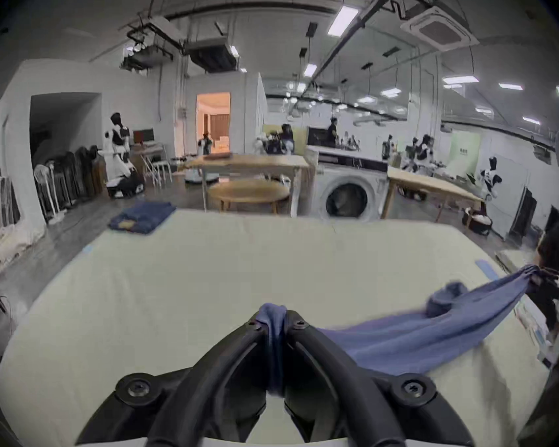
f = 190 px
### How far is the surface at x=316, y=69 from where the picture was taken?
approx. 5.26 meters

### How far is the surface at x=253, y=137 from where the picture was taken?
approx. 5.56 meters

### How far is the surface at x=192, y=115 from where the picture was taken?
approx. 4.99 meters

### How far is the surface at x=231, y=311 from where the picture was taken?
approx. 0.37 meters

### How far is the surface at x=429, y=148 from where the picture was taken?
approx. 3.05 meters

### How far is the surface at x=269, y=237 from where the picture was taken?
approx. 0.67 meters

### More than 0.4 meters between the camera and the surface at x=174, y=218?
yes

